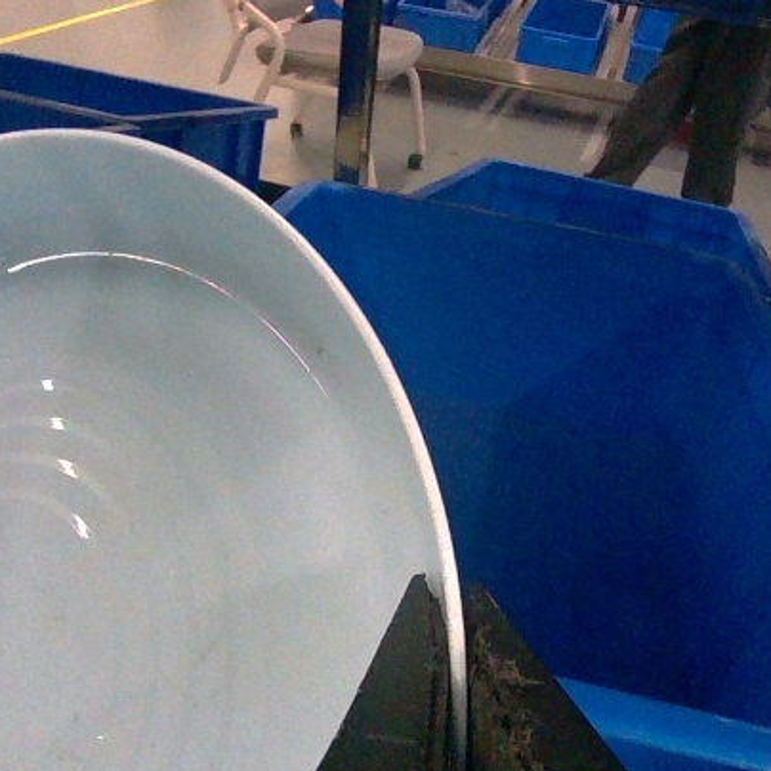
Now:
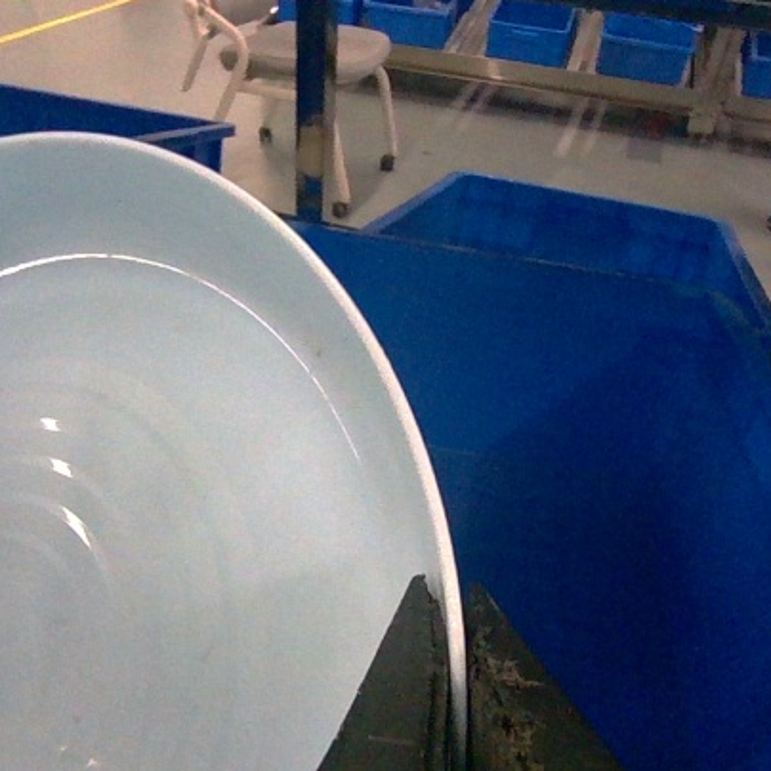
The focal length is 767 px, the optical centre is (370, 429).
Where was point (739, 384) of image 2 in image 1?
[746, 339]
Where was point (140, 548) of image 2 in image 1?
moved
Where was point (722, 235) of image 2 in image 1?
[739, 224]
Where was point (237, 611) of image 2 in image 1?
moved
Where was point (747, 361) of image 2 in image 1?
[754, 319]
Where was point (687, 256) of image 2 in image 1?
[706, 247]
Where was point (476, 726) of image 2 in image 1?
on the gripper
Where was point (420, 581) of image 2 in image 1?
on the gripper
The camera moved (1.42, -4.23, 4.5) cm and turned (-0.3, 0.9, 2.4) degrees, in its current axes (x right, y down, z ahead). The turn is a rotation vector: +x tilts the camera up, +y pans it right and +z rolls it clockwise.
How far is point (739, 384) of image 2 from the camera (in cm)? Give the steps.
Same point in image 1: (746, 339)
Lens distortion: small
Without the rotation = (746, 339) rotated by (0.3, -0.9, -2.4) degrees = (727, 320)
Parallax in y = 320 − 384 = -64 px
Pixels from centre = 320 − 429 = -109 px
Depth = (focal length × move down − pixels from centre × move ahead) / parallax = (767 × (-4.23) − (-109) × 4.5) / (-64) = (-3244.41 − (-490.5)) / (-64) = -2753.91 / (-64) = 43.0 cm
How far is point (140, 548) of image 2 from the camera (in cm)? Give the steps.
Same point in image 1: it moved, so can't triangulate
Depth by eye ≈ 12.8 cm
